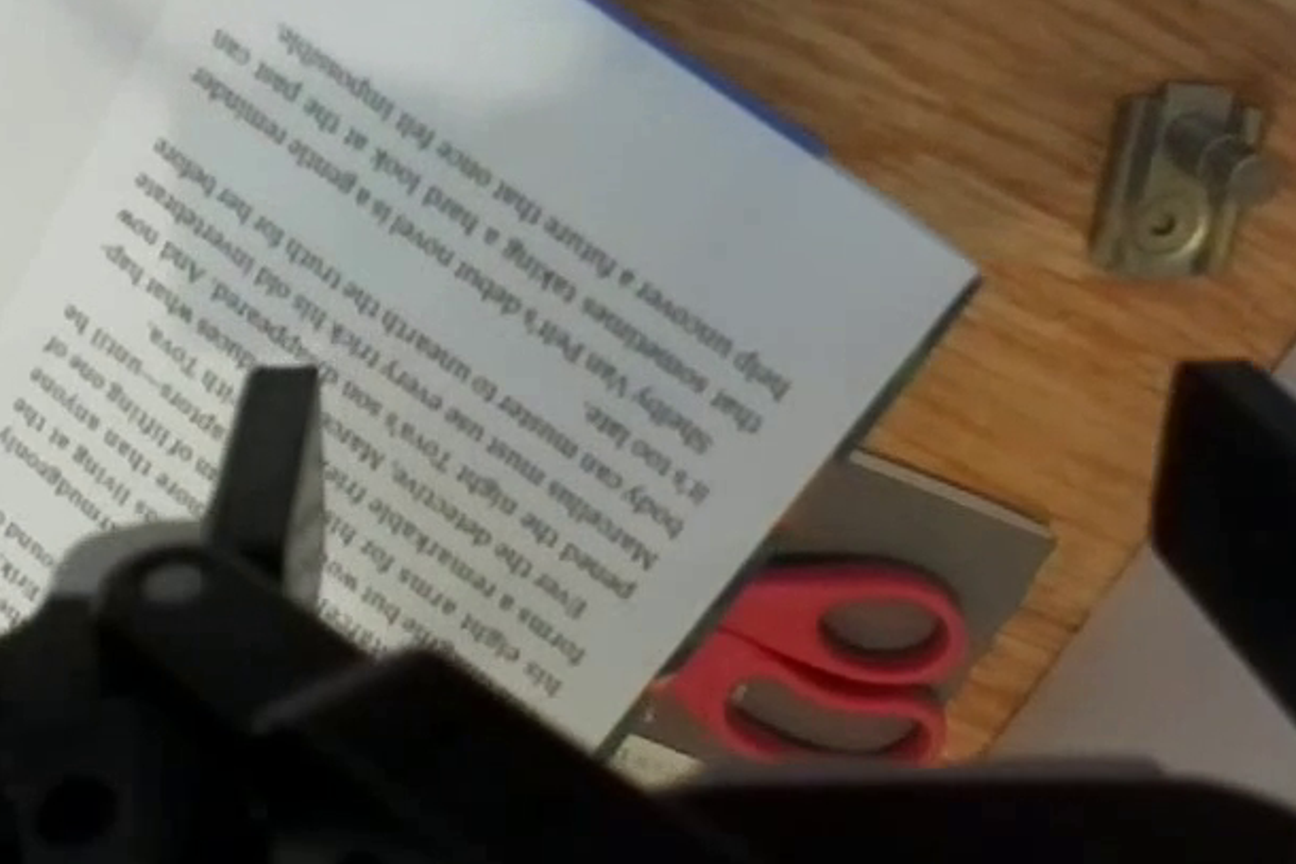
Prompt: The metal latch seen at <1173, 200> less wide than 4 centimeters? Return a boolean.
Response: true

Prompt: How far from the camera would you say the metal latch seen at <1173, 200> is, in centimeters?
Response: 26.9

